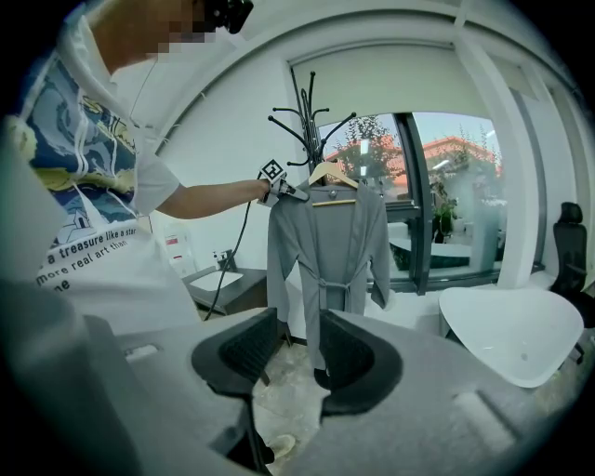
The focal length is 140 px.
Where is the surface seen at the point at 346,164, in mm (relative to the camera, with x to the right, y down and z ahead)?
(349, -552, 943)

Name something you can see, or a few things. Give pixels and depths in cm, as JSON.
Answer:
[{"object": "robe", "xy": [325, 250], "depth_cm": 53.7}]

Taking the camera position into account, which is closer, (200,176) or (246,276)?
(246,276)

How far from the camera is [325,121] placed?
816mm

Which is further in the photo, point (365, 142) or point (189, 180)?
point (189, 180)

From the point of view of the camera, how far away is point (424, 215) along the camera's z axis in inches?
28.90

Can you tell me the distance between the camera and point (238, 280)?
89.6 centimetres

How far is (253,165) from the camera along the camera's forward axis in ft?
2.907

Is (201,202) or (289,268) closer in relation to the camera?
(201,202)

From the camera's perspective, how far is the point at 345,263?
550 millimetres

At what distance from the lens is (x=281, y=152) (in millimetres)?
795

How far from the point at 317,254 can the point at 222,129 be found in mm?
1300

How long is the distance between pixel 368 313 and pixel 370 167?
3.384ft

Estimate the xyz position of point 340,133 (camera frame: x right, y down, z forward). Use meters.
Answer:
(0.316, -0.801, 0.902)

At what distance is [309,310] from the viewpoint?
54.3 centimetres

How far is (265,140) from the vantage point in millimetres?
817

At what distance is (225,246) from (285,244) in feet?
2.887

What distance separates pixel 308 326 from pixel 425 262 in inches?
35.26
